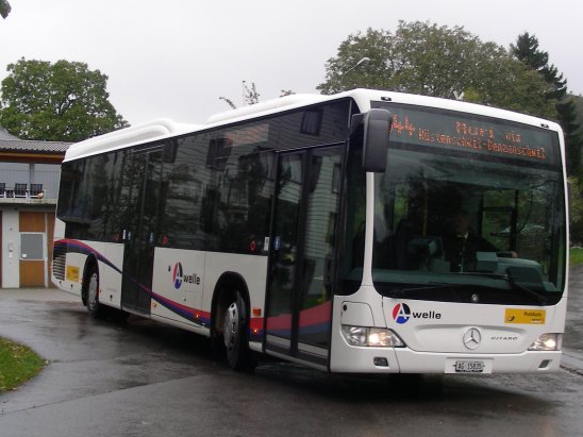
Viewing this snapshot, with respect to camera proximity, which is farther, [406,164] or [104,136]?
[104,136]

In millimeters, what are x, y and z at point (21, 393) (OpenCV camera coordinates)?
(-2720, 1769, 9575)

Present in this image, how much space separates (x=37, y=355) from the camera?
40.8ft

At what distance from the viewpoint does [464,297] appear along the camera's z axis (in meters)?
9.36

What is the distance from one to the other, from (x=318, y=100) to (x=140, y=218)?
5909mm

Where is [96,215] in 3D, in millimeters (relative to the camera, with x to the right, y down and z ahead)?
(-3639, -61, 17585)

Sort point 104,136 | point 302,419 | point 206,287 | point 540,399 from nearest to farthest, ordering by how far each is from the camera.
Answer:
point 302,419 < point 540,399 < point 206,287 < point 104,136

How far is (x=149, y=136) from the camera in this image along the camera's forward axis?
1564cm

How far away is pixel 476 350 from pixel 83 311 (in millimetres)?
13009

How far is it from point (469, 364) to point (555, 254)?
1.58m

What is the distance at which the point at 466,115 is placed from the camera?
979cm

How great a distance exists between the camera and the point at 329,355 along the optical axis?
9.28 metres

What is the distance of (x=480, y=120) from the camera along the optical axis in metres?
9.83

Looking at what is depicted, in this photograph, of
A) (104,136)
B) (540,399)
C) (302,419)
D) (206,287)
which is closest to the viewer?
(302,419)

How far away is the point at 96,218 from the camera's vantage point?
692 inches

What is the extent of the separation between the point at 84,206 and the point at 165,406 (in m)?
10.0

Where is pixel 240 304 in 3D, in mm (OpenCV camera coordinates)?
(-612, 1043, 11427)

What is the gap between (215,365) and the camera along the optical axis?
1228 cm

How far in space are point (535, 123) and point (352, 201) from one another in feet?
8.09

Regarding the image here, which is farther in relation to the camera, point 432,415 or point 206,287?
point 206,287

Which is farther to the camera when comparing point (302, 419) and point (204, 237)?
point (204, 237)

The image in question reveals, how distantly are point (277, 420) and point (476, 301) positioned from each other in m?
2.42

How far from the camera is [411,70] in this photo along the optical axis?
53.8 m
